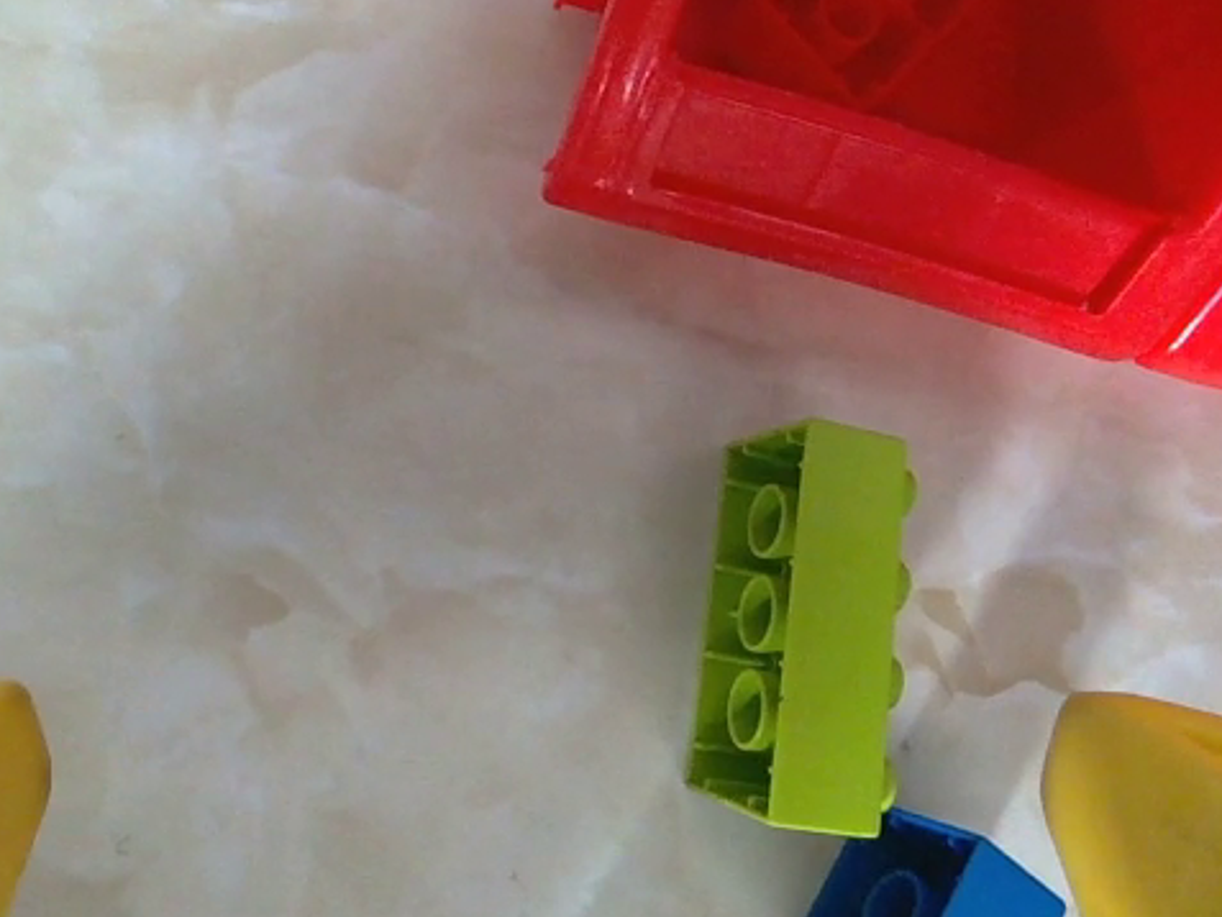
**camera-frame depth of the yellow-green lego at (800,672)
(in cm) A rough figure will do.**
I'd estimate 16 cm.

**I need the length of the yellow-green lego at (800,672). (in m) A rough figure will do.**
0.06 m, roughly.

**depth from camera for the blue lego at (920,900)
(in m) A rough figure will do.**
Somewhere near 0.16 m.

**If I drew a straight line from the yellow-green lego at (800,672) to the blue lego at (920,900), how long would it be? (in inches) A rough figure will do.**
About 2 in apart.

